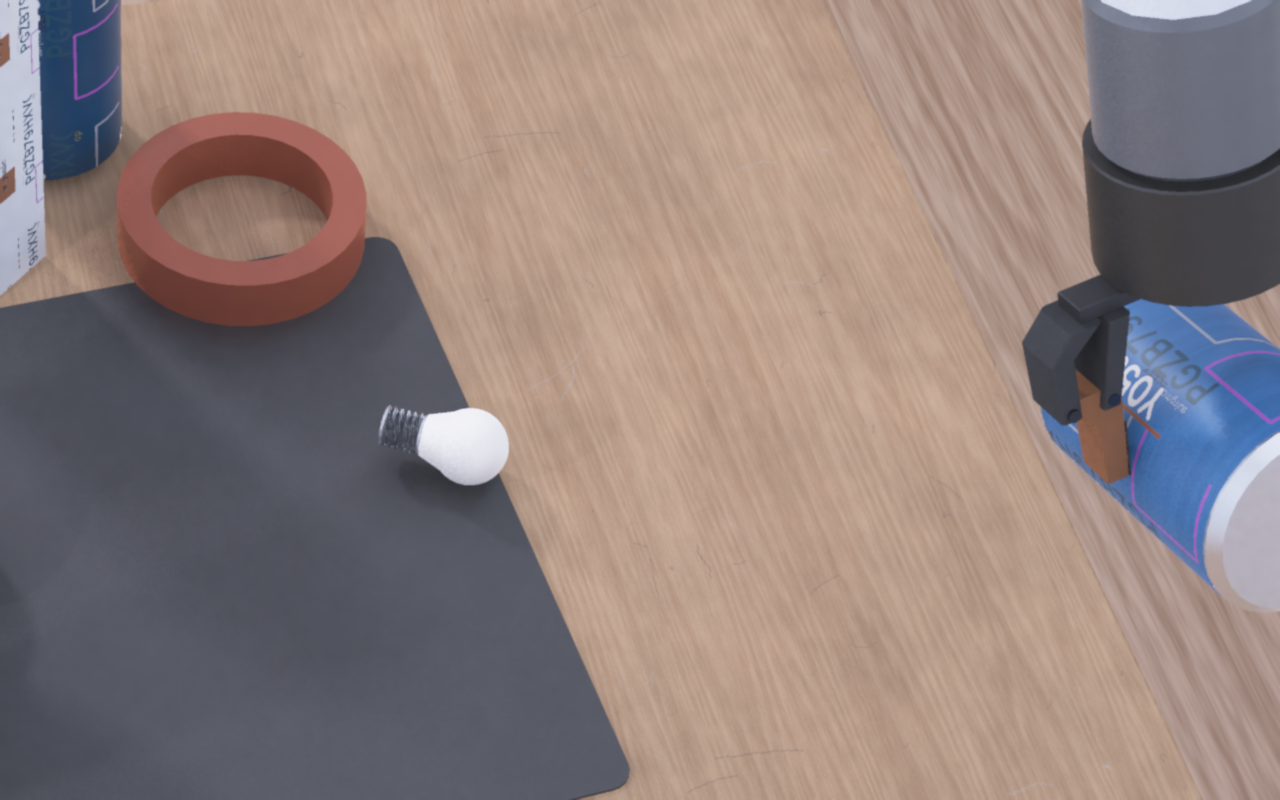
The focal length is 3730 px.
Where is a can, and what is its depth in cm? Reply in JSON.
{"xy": [1201, 445], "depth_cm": 120.1}
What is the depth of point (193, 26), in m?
1.67
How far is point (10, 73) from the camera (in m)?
1.47
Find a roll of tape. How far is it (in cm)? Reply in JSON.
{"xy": [241, 281], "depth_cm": 153.0}
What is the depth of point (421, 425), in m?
1.49
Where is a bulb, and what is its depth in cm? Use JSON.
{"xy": [450, 441], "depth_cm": 147.8}
